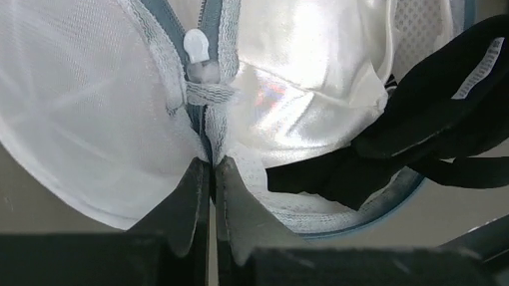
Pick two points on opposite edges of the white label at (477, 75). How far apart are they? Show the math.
Physical size ≈ 2.8 cm
Endpoints: (461, 99), (503, 39)
Size in pixels = √((503 - 461)² + (99 - 39)²) = 73 px
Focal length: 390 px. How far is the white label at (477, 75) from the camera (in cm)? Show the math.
Depth = focal length × physical size / size in pixels = 390 × 2.8 / 73 = 15.0 cm
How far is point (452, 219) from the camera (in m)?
0.316
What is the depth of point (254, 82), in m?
0.160
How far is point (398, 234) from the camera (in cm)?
30.1
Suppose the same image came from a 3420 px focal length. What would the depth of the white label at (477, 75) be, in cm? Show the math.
Depth = focal length × physical size / size in pixels = 3420 × 2.8 / 73 = 131.2 cm
